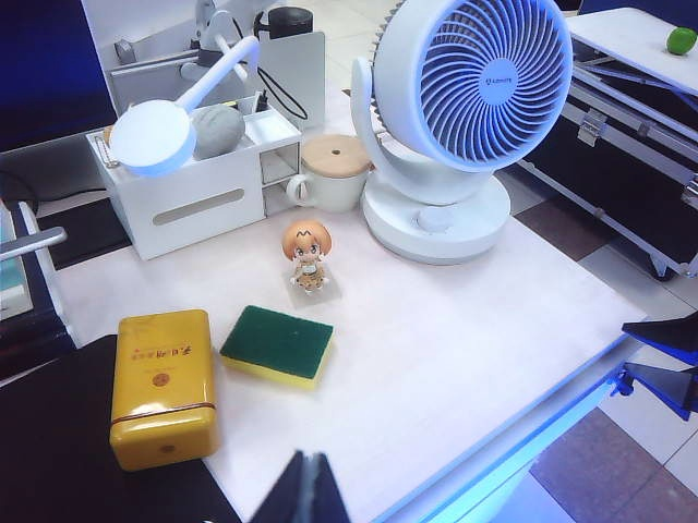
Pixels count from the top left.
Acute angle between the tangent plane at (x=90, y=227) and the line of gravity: 90°
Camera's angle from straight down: 46°
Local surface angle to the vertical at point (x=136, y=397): 88°
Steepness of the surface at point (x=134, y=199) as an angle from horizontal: 90°
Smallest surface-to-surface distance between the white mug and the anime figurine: 0.124 metres
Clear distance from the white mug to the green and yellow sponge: 0.192 metres
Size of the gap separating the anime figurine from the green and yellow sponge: 0.048 metres
